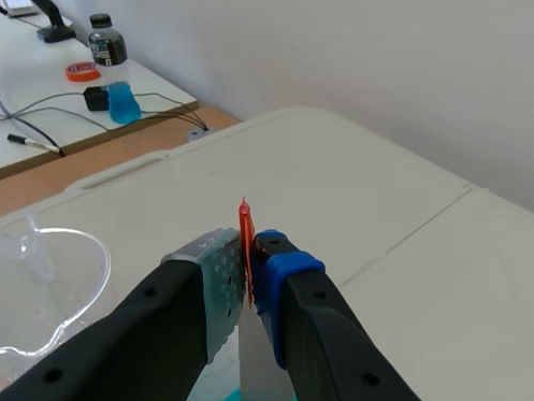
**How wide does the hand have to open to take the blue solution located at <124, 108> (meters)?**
0.059 m

